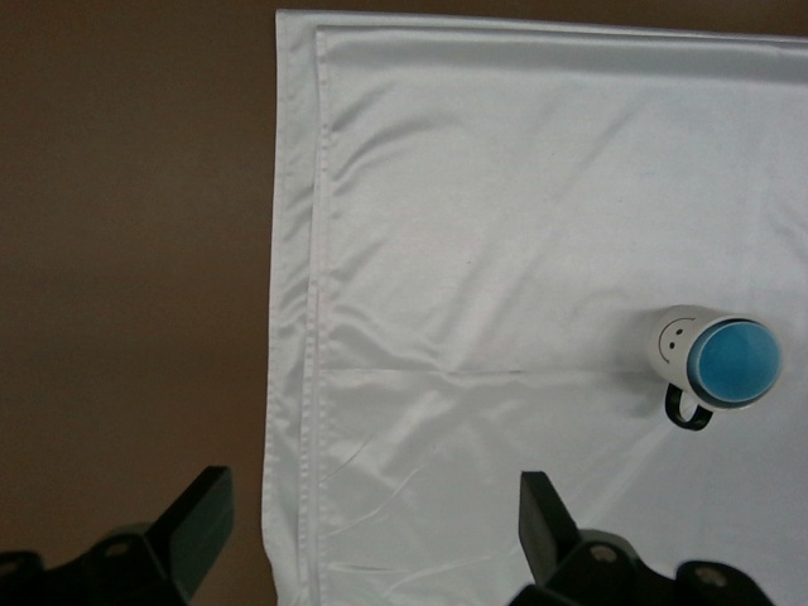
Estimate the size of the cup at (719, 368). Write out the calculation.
Physical size ≈ 10.3 cm
Edges: (699, 306), (733, 410)
Apparent size = √((733 − 699)² + (410 − 306)²) = 109 px
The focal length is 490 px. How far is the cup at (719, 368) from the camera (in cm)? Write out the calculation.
Depth = focal length × physical size / apparent size = 490 × 10.3 / 109 = 46.3 cm
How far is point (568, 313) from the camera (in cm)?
53.0
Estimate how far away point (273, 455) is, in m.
0.566
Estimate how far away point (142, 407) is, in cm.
56.3
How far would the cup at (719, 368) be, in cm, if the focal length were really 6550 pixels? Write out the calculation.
Depth = focal length × physical size / apparent size = 6550 × 10.3 / 109 = 618.9 cm
